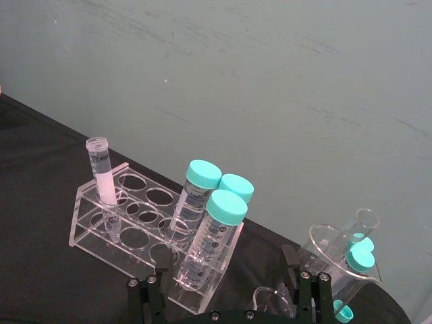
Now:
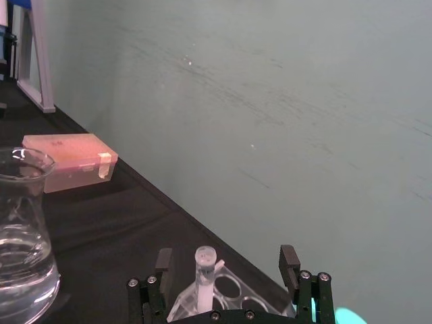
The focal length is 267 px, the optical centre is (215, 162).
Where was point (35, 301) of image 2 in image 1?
out of view
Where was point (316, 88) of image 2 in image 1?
[219, 13]
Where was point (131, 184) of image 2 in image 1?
[27, 120]
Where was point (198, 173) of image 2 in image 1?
[115, 117]
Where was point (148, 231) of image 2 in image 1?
[54, 161]
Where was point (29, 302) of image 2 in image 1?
out of view
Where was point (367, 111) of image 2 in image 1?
[266, 33]
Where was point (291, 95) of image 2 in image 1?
[196, 22]
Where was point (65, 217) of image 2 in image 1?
out of view
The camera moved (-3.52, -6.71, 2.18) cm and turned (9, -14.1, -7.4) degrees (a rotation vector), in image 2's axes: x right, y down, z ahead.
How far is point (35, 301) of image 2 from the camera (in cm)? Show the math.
Match in image 1: out of view, so can't triangulate
Depth ≈ 22.7 cm
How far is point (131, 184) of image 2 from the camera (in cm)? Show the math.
Match in image 1: (27, 120)
Lens distortion: small
Without the rotation = (27, 120) rotated by (-9, 14.1, 7.4) degrees = (118, 148)
Shift in y = 148 − 184 = -36 px
Pixels from centre = 148 − 162 = -14 px
Depth = (focal length × move down − pixels from centre × move ahead) / shift = (267 × (-6.71) − (-14) × 2.18) / (-36) = (-1791.57 − (-30.52)) / (-36) = -1761.05 / (-36) = 48.9 cm
